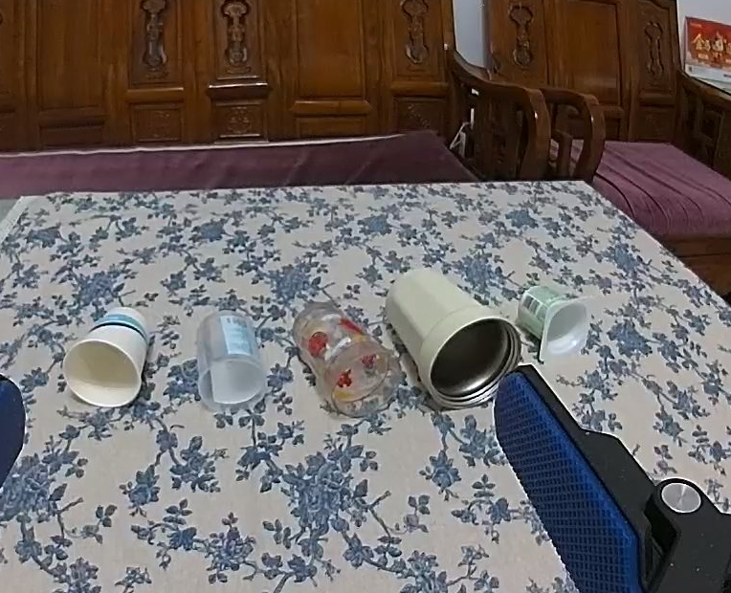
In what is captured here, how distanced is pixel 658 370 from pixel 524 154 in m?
0.63

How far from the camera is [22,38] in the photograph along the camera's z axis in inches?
51.03

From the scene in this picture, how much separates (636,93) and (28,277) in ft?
5.66

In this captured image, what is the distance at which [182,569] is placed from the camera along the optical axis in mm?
358

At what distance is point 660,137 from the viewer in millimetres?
1676

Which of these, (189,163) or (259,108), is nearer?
(189,163)

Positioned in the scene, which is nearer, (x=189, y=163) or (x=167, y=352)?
(x=167, y=352)

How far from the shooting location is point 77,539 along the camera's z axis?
357 mm

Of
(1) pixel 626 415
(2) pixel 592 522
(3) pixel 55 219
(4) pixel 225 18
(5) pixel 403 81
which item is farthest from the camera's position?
(5) pixel 403 81

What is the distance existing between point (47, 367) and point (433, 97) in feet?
4.27

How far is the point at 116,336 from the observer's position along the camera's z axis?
0.47 m

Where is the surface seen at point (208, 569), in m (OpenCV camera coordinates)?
(-0.098, 0.189, 0.360)

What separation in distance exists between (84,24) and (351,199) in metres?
1.01

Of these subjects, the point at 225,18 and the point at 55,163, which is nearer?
the point at 55,163

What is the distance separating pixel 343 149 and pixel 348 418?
1041mm

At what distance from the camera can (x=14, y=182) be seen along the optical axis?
3.844 feet

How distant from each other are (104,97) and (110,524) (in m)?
1.34

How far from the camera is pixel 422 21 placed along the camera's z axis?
1478mm

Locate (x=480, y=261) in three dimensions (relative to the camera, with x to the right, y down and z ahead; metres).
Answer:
(0.150, -0.042, 0.756)

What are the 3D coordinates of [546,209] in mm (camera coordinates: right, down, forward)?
(295, -130, 912)

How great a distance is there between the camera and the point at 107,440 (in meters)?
0.45

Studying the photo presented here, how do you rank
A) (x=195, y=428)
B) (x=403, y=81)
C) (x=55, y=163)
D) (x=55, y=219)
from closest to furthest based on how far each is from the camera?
1. (x=195, y=428)
2. (x=55, y=219)
3. (x=55, y=163)
4. (x=403, y=81)

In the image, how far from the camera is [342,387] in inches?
21.01
